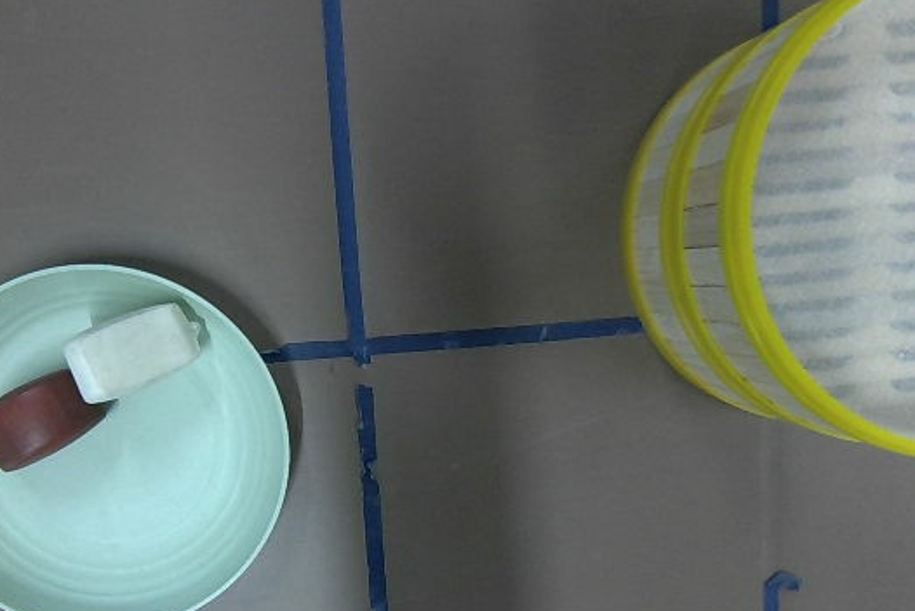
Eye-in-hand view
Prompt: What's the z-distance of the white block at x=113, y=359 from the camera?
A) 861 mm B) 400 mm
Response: B)

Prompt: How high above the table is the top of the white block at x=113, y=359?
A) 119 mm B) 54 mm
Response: B)

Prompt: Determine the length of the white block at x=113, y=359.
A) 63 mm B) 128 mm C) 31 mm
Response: A)

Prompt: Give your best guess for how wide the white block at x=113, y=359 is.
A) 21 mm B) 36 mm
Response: B)

